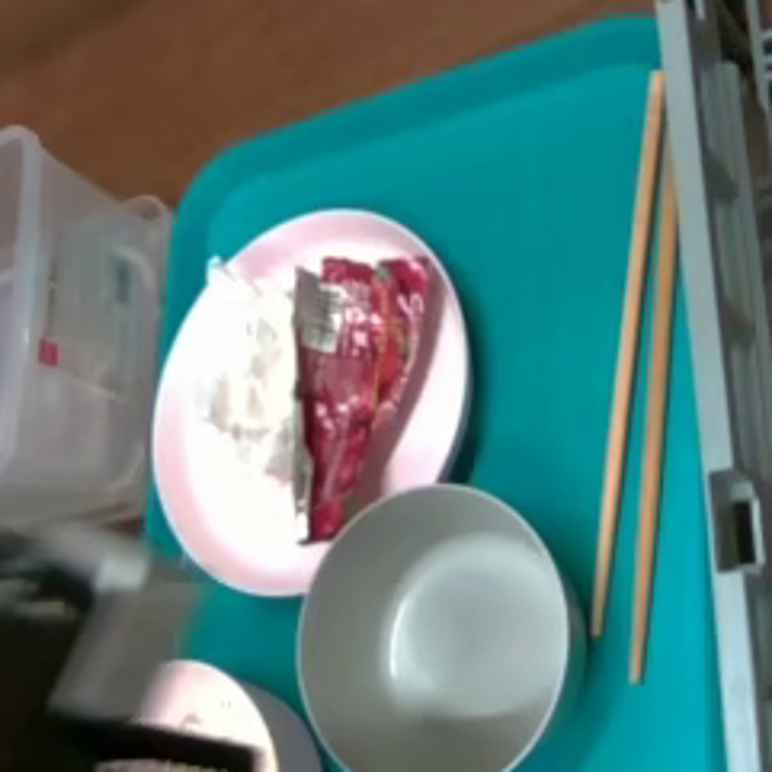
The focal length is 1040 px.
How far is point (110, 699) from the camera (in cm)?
24.0
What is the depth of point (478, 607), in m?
0.43
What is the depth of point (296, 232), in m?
0.51
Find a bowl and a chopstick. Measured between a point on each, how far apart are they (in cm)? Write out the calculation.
Bowl: pixel (443, 619), depth ≈ 43.9 cm
Chopstick: pixel (635, 315), depth ≈ 42.3 cm
Offset in the image plane ≈ 14.8 cm
Depth offset = 43.9 - 42.3 = 1.6 cm
Distance = sqrt(offset in the image plane^2 + depth offset^2) = sqrt(14.8^2 + 1.6^2) = 14.9 cm
